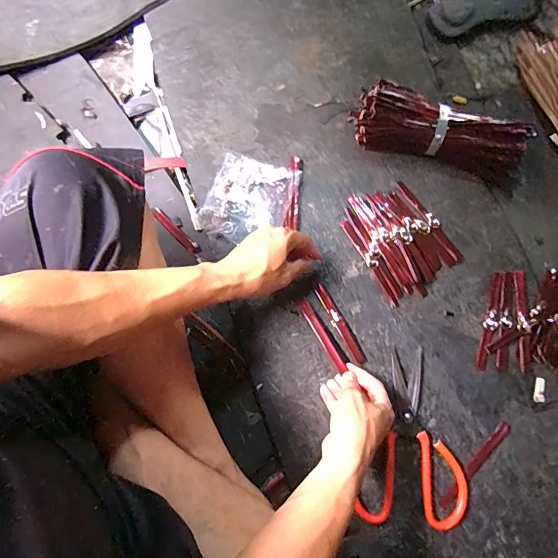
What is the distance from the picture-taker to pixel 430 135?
1.941ft

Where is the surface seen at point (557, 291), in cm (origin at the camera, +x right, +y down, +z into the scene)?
(39.1, 1.8, 56.9)

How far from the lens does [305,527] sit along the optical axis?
0.343m

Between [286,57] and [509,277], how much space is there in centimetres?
47.2

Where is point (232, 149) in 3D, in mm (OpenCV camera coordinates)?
(-71, -196, 610)

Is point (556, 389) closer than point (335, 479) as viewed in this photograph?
No

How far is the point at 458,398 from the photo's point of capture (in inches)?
21.20

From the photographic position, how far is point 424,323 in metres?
0.556

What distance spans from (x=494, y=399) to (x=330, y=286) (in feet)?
0.866

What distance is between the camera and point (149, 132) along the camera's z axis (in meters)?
0.642

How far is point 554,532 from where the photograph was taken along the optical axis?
1.596 feet

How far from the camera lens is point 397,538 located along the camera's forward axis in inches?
19.24

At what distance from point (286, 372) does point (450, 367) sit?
0.727ft

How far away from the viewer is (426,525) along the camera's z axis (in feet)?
1.608

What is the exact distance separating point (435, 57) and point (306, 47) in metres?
0.214

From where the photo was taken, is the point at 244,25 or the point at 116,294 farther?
the point at 244,25

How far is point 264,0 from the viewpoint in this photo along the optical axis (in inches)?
25.70

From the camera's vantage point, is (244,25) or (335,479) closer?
(335,479)

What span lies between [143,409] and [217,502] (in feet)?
0.429

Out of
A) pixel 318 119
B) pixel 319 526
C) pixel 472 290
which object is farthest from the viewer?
pixel 318 119

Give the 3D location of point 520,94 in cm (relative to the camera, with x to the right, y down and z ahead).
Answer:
(41.3, -31.5, 69.7)

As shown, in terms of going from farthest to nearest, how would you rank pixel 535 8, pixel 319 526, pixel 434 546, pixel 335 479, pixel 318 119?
1. pixel 535 8
2. pixel 318 119
3. pixel 434 546
4. pixel 335 479
5. pixel 319 526

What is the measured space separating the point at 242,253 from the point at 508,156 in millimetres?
417
